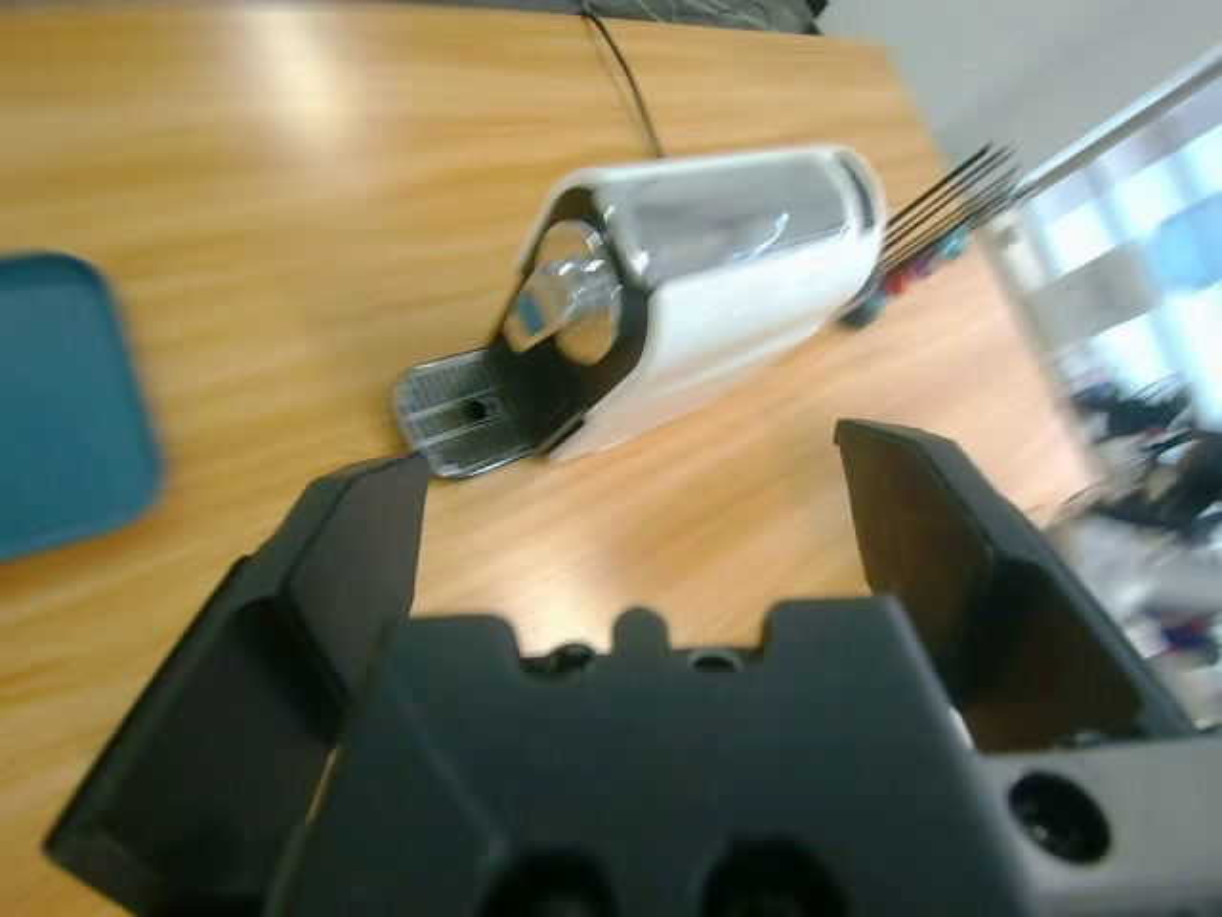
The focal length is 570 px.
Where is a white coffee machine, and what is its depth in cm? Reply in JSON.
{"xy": [676, 272], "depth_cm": 25.8}
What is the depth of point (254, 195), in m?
0.38
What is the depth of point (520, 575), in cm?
41.0
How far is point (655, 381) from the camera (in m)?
0.31
